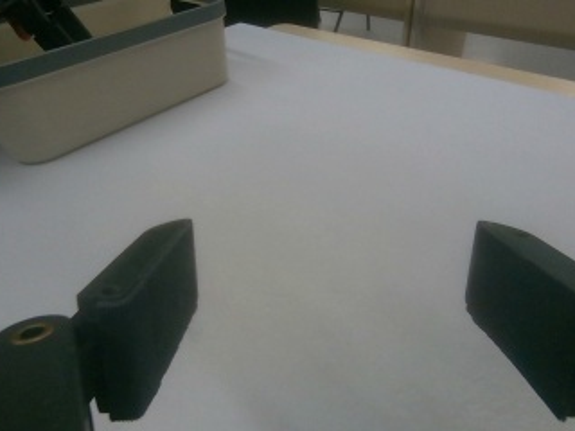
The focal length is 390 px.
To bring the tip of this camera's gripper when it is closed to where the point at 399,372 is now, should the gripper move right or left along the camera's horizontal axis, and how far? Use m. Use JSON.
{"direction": "right", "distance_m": 0.044}

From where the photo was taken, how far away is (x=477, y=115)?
0.375 metres

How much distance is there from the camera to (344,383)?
188mm

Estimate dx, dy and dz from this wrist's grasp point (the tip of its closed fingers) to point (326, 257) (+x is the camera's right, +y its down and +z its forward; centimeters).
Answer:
(1.4, 2.1, 13.9)

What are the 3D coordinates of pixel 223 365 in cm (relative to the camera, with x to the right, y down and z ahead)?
(-3.2, 7.7, 20.0)

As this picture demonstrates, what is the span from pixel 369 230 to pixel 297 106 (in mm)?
201

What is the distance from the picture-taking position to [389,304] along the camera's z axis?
0.220m

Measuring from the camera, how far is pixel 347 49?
540mm

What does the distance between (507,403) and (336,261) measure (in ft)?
0.379

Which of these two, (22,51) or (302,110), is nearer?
(302,110)

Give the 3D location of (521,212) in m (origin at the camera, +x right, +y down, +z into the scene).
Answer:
(0.164, -0.002, 0.268)

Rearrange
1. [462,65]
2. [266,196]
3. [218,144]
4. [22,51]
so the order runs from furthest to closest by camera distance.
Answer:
1. [462,65]
2. [22,51]
3. [218,144]
4. [266,196]

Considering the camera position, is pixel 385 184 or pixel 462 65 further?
pixel 462 65

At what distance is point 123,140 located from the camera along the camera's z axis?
0.386m

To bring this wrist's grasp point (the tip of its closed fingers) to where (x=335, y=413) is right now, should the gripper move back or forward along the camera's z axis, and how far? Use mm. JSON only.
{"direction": "forward", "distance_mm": 66}

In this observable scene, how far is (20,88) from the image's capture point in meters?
0.318

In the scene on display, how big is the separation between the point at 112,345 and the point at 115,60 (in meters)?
0.357

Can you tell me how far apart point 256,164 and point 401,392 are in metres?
0.218

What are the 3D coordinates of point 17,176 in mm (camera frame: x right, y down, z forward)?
(-243, -35, 354)

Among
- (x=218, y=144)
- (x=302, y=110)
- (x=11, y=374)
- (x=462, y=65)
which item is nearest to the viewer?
(x=11, y=374)

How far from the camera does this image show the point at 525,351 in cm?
7.8

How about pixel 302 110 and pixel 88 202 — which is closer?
pixel 88 202

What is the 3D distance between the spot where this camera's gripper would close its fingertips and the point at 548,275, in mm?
56

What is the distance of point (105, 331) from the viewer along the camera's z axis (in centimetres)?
6.7

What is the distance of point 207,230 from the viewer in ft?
0.918

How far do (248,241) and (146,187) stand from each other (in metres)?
0.115

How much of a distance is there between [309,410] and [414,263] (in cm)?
11.0
